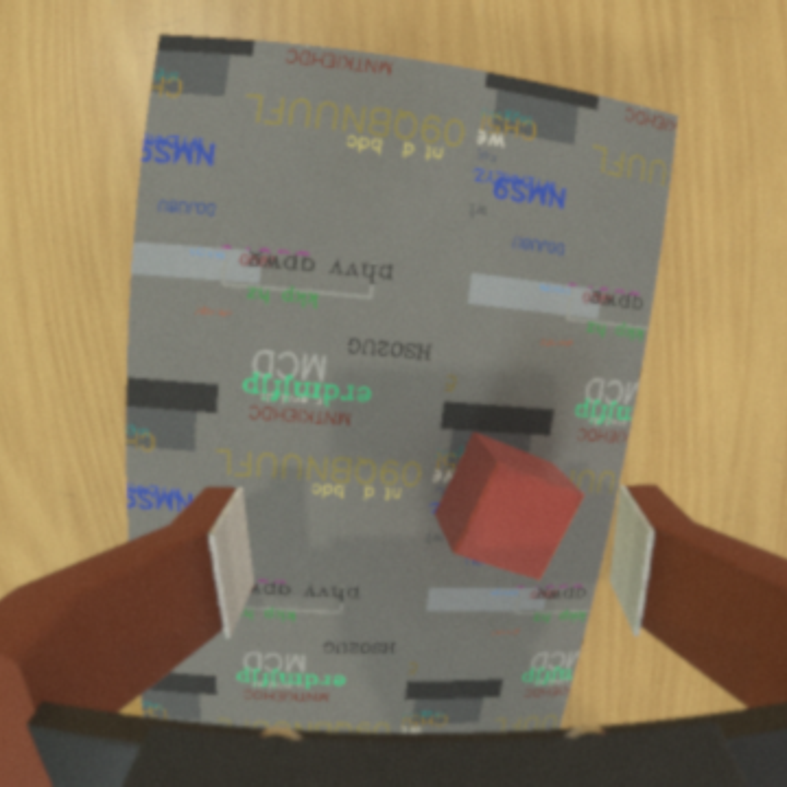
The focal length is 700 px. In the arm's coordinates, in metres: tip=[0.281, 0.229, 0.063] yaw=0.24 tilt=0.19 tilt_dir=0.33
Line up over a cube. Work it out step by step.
Cube: pixel (506, 508)
Where the gripper would land: (387, 434)
Offset right in the image ≈ 0.028 m
Offset up in the image ≈ -0.014 m
Image right, in the arm's axes = (cos(yaw), sin(yaw)) = (cos(0.24), sin(0.24)) = (0.971, 0.238)
Image up, in the arm's axes = (-sin(yaw), cos(yaw)) = (-0.238, 0.971)
Move = offset right × image right + offset up × image up = 0.028 × (0.971, 0.238) + (-0.014) × (-0.238, 0.971) = (0.031, -0.007) m
Goal = tip + move = (0.281, 0.229) + (0.031, -0.007) = (0.312, 0.222) m
Distance to move = √(0.031² + (-0.007)²) = 0.032 m
Lined up to begin with (within 0.02 m)? 0.032 ≥ 0.02, so no
